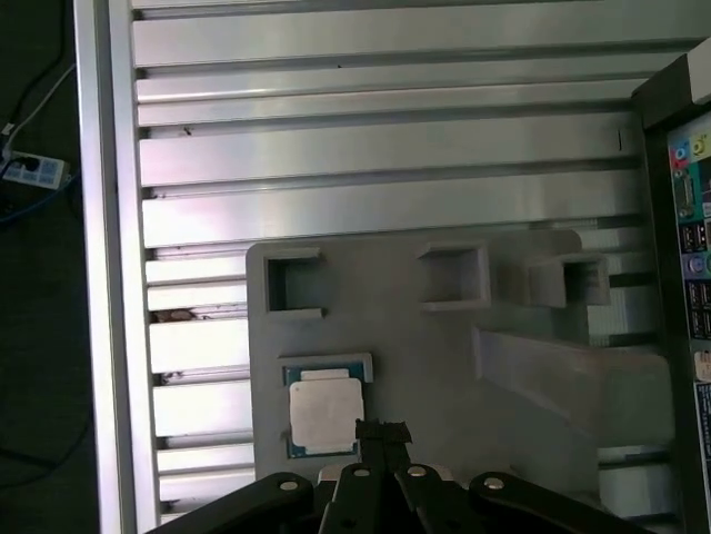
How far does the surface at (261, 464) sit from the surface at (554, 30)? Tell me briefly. The surface at (554, 30) and the surface at (261, 464) are 346 millimeters apart.
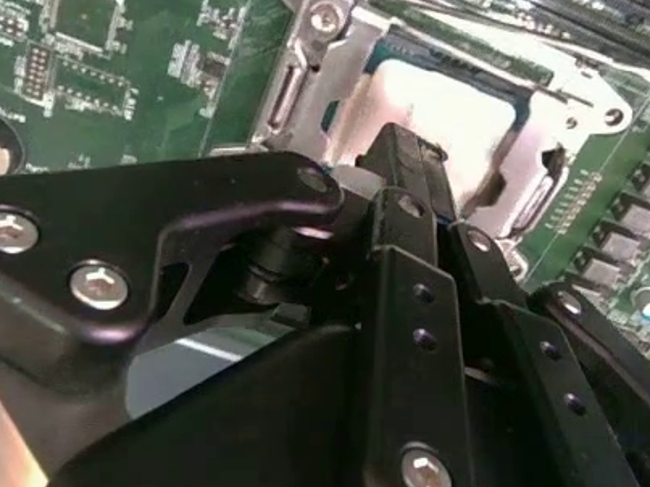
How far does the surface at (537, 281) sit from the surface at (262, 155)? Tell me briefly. The surface at (262, 155) and the surface at (537, 281) are 125 millimeters apart.
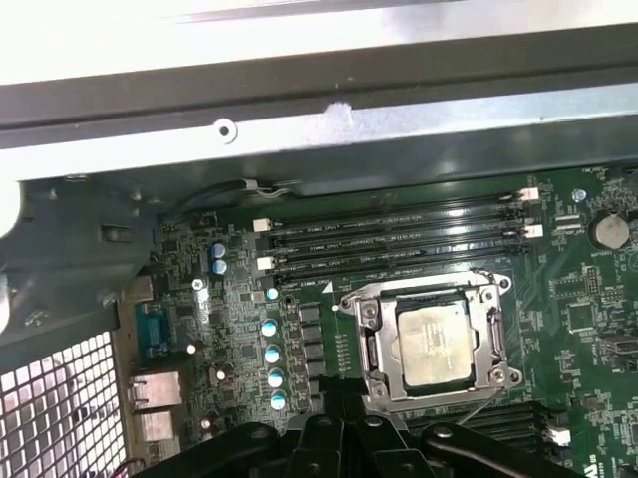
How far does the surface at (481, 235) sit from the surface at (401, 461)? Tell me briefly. The surface at (401, 461) and the surface at (481, 235) are 170 millimeters apart.
